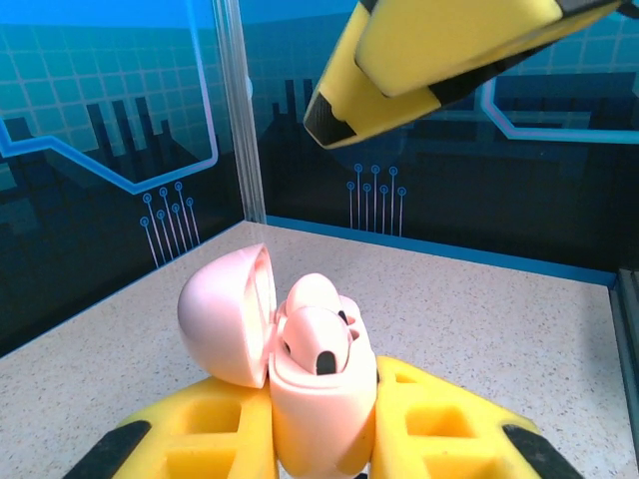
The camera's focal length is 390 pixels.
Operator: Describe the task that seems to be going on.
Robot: Handling an open earbud case
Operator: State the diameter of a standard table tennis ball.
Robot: A standard table tennis ball is 40 millimetres in diameter.
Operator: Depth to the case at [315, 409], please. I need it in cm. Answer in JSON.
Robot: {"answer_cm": 7.2}
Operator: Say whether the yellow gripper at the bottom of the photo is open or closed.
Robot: Closed, around an object
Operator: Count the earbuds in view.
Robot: Two
